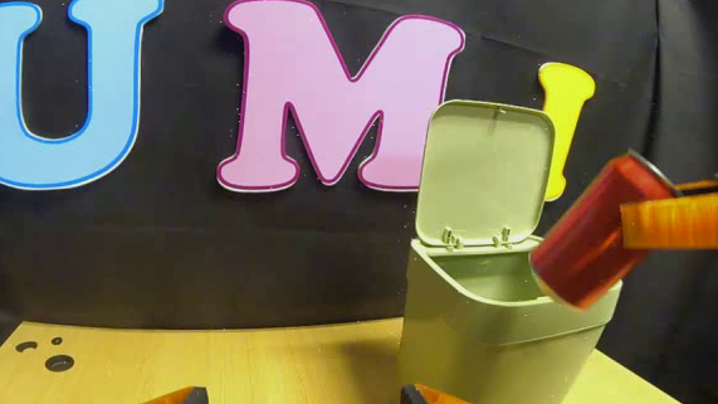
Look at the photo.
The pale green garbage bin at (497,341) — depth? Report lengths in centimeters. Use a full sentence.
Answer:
The camera sees the pale green garbage bin at (497,341) at a depth of 32.7 centimeters.
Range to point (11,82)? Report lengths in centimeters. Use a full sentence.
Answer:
Point (11,82) has a depth from the camera of 34.4 centimeters.
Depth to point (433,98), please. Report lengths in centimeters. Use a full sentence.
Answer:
In this image, the depth of point (433,98) is roughly 58.7 centimeters.
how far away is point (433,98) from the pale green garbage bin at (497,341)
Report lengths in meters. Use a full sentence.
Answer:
The straight-line distance between the pale green garbage bin at (497,341) and point (433,98) is 0.408 meters.
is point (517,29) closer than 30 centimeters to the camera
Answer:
nope
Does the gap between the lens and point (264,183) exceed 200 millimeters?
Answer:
yep
